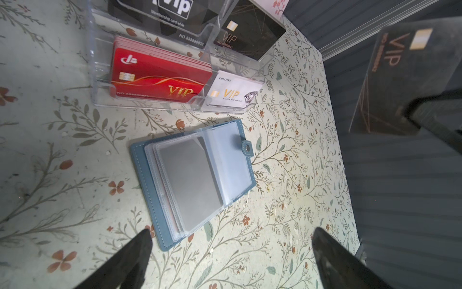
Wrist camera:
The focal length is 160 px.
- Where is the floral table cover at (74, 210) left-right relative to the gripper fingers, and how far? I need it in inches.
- 4.7 inches to the left, more or less.
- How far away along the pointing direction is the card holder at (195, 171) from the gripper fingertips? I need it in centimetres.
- The card holder at (195, 171): 9.0 centimetres.
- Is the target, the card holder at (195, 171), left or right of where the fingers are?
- That's left.
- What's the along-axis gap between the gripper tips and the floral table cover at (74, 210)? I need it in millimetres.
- Around 31 millimetres to go.
